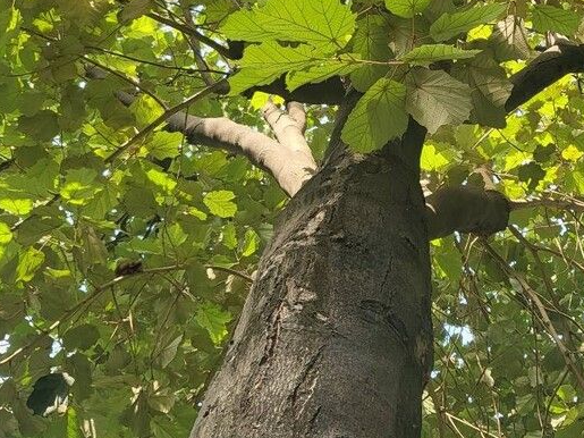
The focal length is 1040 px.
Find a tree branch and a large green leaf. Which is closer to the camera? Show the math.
Tree branch: pixel (222, 137), depth ≈ 289.8 cm
Large green leaf: pixel (296, 19), depth ≈ 142.9 cm
Depths: 142.9 < 289.8
Answer: large green leaf
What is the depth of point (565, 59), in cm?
229.5
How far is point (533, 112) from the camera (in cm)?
298.4
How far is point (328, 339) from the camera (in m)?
1.563
